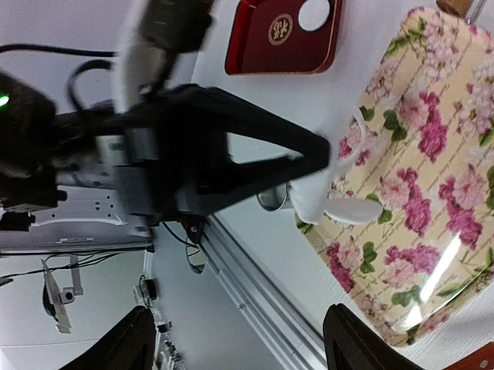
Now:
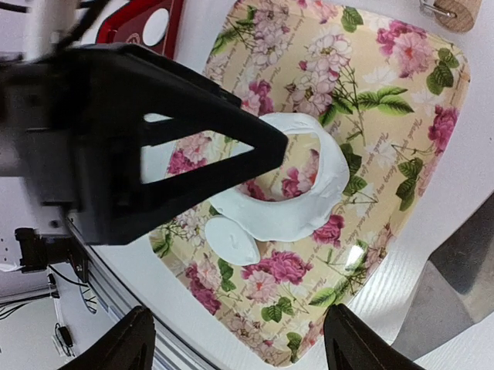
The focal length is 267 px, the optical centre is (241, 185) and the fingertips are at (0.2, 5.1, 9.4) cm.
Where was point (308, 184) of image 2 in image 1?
[461, 193]
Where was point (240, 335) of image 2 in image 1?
[367, 314]
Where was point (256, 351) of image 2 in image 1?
[379, 330]
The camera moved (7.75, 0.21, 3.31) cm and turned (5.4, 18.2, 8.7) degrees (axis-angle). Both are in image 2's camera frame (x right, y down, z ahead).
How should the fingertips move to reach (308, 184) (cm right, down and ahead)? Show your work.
In image 1: (461, 193)
Lens distortion: too large to triangulate
Estimated depth ≈ 19.6 cm
Right of the camera = (x - centre x) * depth / focal length = (308 - 241) * 19.6 / 267 = 4.9 cm
Down from the camera = (y - centre y) * depth / focal length = (184 - 185) * 19.6 / 267 = -0.1 cm
Offset = (right, down, depth) - fingertips = (4.9, -0.1, 19.6) - (0.2, 5.1, 9.4) = (4.7, -5.2, 10.2) cm
Between the fingers? no
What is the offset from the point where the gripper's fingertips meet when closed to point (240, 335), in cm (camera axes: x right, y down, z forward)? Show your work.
In image 1: (367, 314)
Lens distortion: too large to triangulate
Estimated depth ≈ 22.7 cm
Right of the camera ≈ -0.1 cm
Down from the camera ≈ 14.4 cm
Offset = (right, down, depth) - fingertips = (-0.1, 14.4, 22.7) - (0.2, 5.1, 9.4) = (-0.3, 9.3, 13.3) cm
Between the fingers? no
